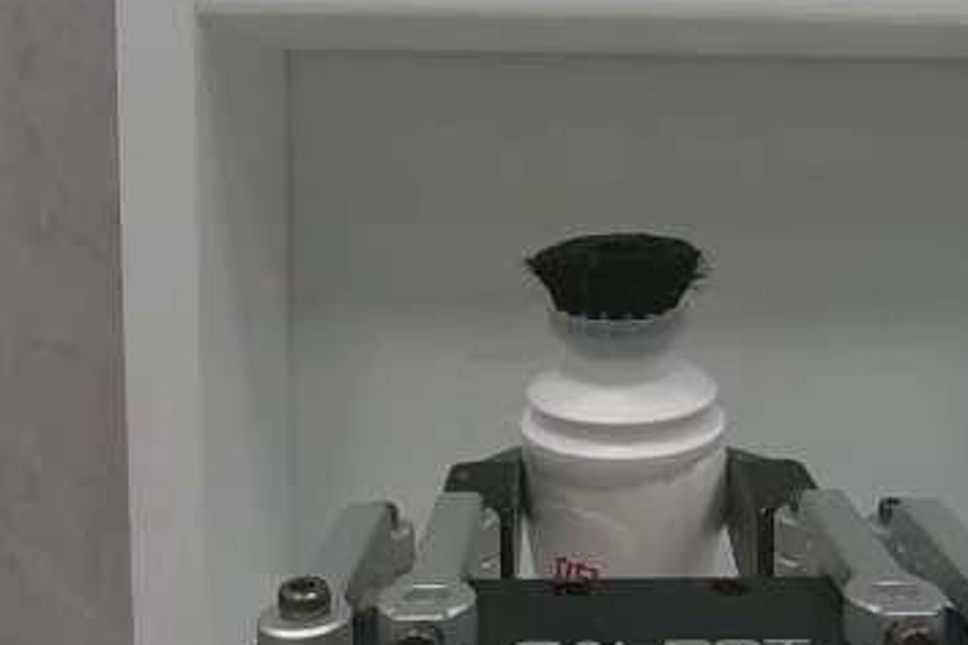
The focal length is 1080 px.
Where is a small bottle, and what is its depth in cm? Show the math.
Pixel: (624, 422)
Edges: (529, 407), (717, 407)
Span in pixels = 717 - 529 = 188 px
True span: about 3.7 cm
Depth = focal length * true span / span in pixels = 1080 * 3.7 / 188 = 21.3 cm
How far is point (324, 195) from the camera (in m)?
0.335
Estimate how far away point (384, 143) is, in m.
0.335
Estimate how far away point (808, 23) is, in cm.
24.7
